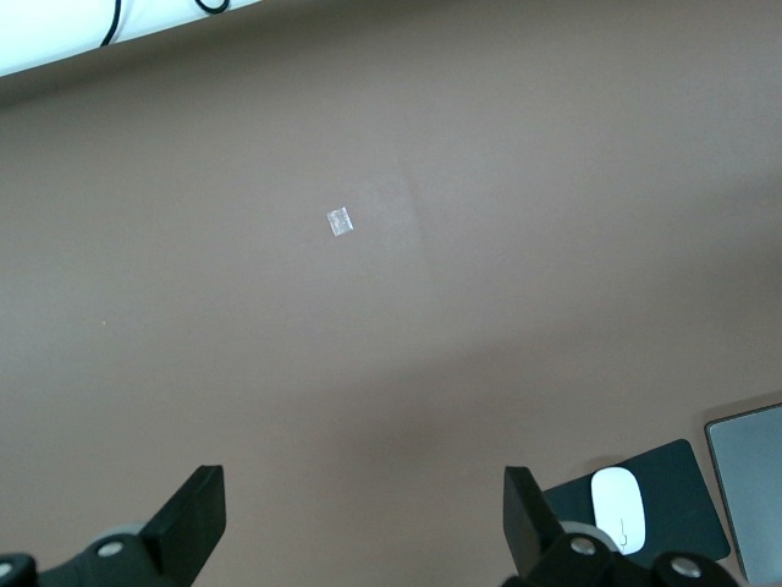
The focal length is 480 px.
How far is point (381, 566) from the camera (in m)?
0.604
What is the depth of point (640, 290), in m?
0.574
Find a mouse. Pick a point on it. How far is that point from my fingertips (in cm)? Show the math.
Where the fingertips would meet: at (365, 478), depth ≈ 16.4 cm
Mouse: at (617, 502), depth ≈ 57.5 cm
Ahead = object depth − fingertip depth = 57.5 − 16.4 = 41.1 cm
Right of the fingertips ≈ 28.3 cm
Down from the fingertips ≈ 18.6 cm
Straight-line distance = √(ahead² + right² + down²) = √(41.1² + 28.3² + 18.6²) = 53.3 cm
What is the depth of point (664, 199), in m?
0.567
